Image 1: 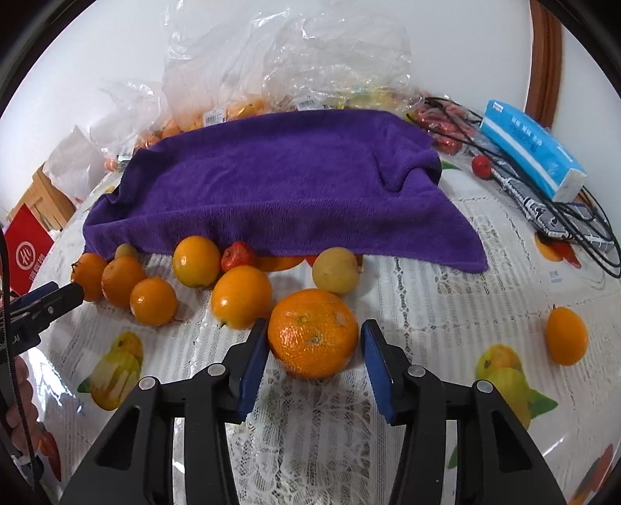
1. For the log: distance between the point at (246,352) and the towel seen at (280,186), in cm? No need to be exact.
16 centimetres
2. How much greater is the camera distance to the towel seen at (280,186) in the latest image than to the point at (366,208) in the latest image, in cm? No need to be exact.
7 centimetres
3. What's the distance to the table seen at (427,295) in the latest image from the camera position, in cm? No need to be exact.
13 centimetres
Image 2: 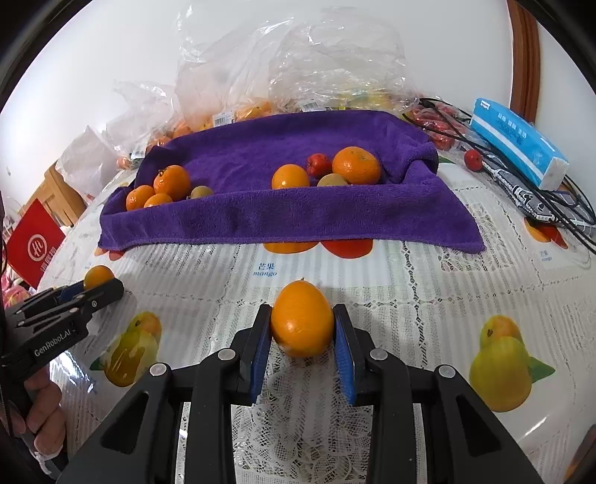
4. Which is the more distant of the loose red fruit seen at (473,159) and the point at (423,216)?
the loose red fruit seen at (473,159)
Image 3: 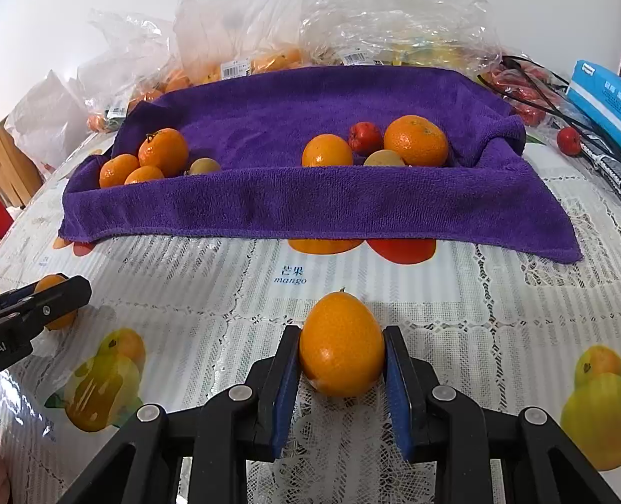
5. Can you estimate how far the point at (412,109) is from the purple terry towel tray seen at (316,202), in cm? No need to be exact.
18 centimetres
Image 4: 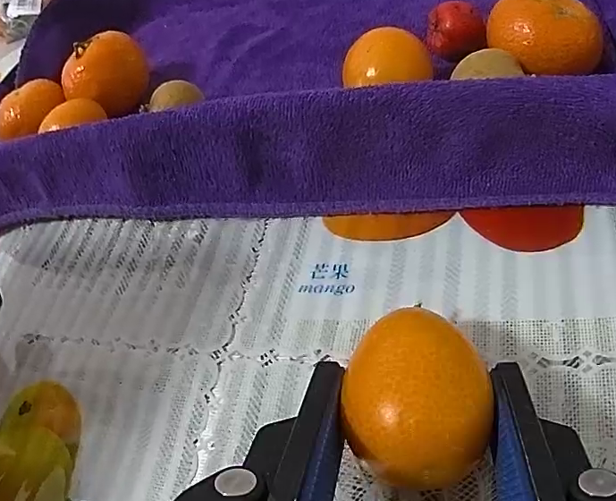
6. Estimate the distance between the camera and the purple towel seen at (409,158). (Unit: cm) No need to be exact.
15 centimetres
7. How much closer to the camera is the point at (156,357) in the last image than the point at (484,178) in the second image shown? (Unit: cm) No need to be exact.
4 centimetres
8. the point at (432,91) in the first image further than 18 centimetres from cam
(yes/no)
yes
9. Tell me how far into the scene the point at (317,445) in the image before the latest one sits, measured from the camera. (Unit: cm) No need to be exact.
10 centimetres
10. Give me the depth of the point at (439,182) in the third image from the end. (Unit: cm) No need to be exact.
13 centimetres
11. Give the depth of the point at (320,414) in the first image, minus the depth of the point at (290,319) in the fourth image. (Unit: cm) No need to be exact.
-5 centimetres
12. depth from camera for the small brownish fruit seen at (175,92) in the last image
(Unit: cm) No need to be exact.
21 centimetres
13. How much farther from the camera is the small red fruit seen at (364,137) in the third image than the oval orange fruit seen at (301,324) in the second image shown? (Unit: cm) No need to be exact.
10 centimetres
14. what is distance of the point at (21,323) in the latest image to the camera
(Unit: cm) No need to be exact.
19 centimetres
